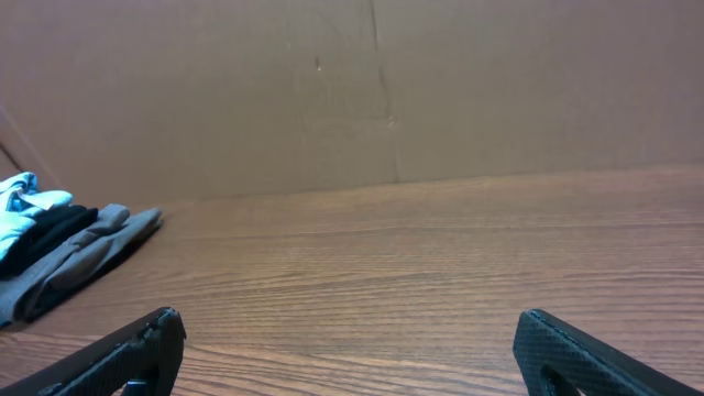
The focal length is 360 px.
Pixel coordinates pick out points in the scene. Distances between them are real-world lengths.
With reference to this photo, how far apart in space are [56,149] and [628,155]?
3.644 feet

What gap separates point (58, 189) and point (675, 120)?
1.22m

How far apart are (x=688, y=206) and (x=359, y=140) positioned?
1.471 feet

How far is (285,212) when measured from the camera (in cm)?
62.7

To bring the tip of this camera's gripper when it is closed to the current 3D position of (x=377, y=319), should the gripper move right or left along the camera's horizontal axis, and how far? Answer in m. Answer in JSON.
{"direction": "right", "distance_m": 0.029}

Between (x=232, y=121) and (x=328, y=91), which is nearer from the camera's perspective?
(x=328, y=91)

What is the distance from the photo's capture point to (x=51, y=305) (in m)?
0.49

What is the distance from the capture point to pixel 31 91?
0.73 m

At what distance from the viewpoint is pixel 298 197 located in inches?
26.72

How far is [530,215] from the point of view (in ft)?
1.54

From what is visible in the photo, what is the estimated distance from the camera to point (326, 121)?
0.62 m

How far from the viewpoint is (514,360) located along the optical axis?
0.933 feet

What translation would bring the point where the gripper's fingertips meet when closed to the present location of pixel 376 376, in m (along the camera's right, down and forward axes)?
(0.024, 0.116, 0.201)

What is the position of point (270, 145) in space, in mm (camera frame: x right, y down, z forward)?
(-147, -95, 665)

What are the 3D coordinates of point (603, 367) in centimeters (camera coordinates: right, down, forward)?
(4.6, 3.1, 6.4)

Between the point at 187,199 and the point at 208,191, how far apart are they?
0.205ft

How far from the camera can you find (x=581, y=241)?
0.40 m

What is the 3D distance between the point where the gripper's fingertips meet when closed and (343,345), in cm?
25.9

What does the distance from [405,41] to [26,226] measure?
1.911 feet

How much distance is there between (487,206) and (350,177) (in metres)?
0.25

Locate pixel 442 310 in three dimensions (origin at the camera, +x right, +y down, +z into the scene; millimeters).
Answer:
(92, 112, 348)

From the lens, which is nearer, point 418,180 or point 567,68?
point 567,68

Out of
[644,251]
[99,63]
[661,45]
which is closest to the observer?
[644,251]

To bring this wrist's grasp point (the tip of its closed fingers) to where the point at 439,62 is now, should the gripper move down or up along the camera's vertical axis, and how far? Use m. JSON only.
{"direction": "up", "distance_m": 0.237}

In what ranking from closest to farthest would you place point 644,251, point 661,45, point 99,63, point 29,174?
1. point 644,251
2. point 661,45
3. point 29,174
4. point 99,63

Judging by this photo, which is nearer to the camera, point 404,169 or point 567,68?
point 567,68

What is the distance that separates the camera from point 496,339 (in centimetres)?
30.6
